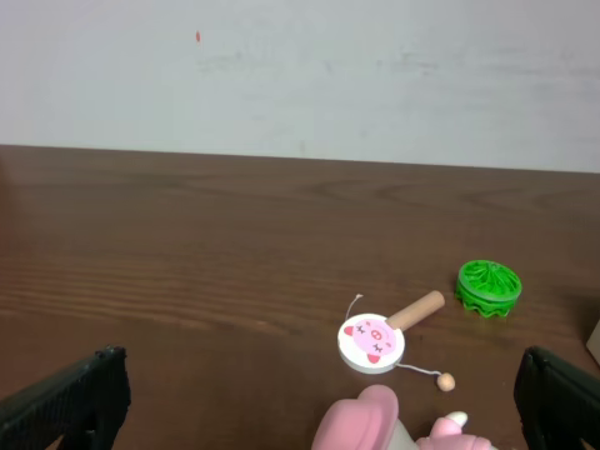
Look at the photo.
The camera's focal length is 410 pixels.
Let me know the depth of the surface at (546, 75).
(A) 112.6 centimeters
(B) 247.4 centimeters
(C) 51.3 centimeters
C
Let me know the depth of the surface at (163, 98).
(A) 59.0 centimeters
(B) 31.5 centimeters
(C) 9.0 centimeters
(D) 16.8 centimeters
A
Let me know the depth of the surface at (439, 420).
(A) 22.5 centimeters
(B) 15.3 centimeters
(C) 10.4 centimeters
A
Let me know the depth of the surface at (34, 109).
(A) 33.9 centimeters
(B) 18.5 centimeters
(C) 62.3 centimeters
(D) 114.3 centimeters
C
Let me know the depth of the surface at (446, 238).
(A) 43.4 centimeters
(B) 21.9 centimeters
A
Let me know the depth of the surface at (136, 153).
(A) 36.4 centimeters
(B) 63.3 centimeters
B
